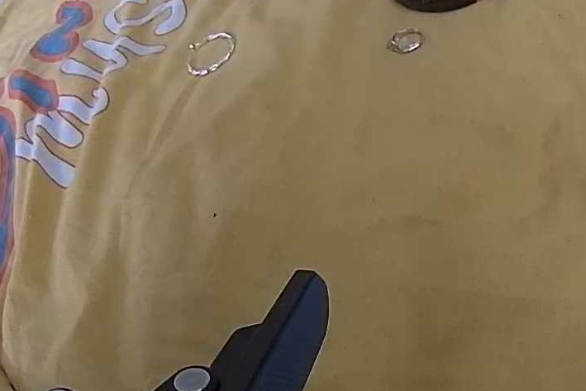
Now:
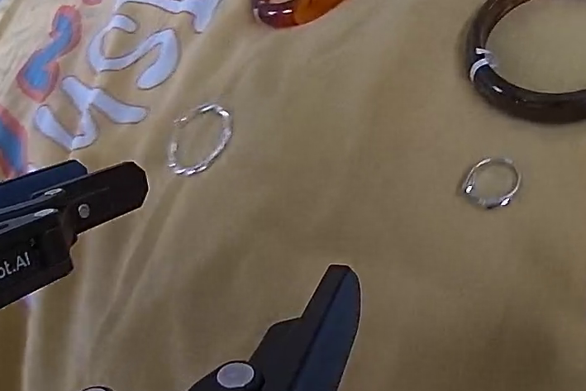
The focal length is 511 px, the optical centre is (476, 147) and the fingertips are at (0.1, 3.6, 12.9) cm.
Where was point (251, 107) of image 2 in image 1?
[248, 31]
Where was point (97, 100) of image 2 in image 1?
[123, 43]
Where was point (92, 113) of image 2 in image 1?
[120, 51]
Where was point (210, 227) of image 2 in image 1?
[223, 95]
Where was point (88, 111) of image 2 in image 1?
[115, 51]
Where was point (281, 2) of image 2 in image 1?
out of view
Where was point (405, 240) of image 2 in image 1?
[356, 74]
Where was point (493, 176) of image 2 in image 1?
[408, 38]
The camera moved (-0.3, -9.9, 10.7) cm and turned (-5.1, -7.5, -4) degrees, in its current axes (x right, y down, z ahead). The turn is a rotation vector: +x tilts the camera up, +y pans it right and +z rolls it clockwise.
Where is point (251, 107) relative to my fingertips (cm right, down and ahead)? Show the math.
Match in image 1: (248, 31)
Lens distortion: too large to triangulate
Estimated depth ≈ 21.9 cm
Right of the camera ≈ -10.4 cm
Down from the camera ≈ -1.8 cm
From the fingertips = (right, down, depth) - fingertips = (-10.4, -1.8, 21.9) - (0.1, 3.6, 12.9) = (-10.5, -5.4, 9.0) cm
Is that point where the fingertips would close? no
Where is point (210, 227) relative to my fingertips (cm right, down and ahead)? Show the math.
Match in image 1: (223, 95)
Lens distortion: too large to triangulate
Estimated depth ≈ 18.7 cm
Right of the camera ≈ -10.9 cm
Down from the camera ≈ 3.3 cm
From the fingertips = (right, down, depth) - fingertips = (-10.9, 3.3, 18.7) - (0.1, 3.6, 12.9) = (-11.0, -0.3, 5.8) cm
Is that point where the fingertips would close? no
